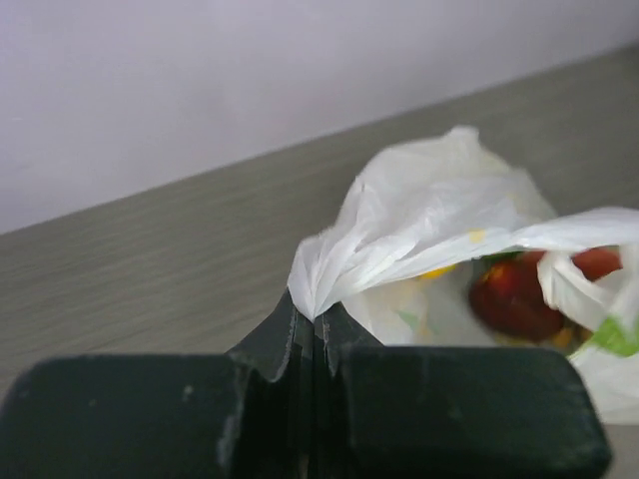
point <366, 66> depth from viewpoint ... 391mm
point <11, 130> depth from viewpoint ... 320mm
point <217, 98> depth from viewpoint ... 364mm
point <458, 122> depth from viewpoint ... 515mm
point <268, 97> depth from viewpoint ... 385mm
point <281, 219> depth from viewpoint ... 477mm
